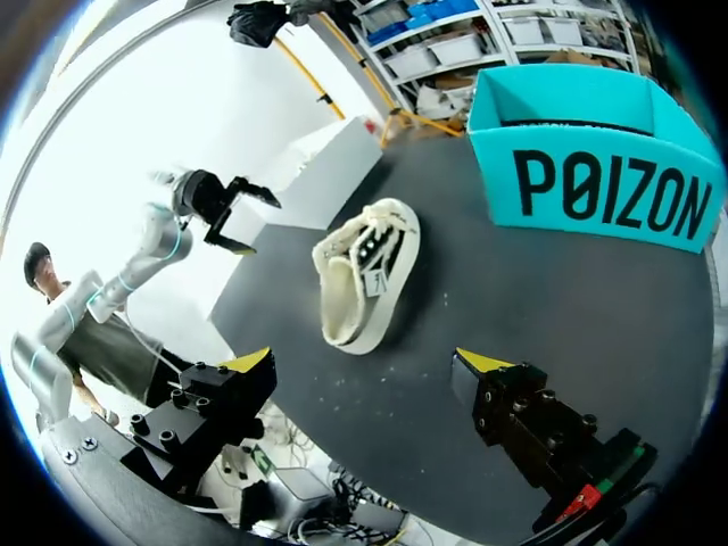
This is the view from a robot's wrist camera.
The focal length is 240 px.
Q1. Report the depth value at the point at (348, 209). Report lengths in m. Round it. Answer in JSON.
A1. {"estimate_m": 0.55}

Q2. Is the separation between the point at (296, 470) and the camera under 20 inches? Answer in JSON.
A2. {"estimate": false}

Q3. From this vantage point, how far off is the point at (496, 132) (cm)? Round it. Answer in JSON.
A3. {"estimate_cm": 19}

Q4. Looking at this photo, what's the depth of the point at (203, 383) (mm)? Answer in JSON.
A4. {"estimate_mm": 63}

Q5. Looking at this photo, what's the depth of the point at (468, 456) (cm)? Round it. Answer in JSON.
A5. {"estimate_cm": 18}

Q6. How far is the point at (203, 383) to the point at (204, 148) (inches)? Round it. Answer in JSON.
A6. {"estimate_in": 71}

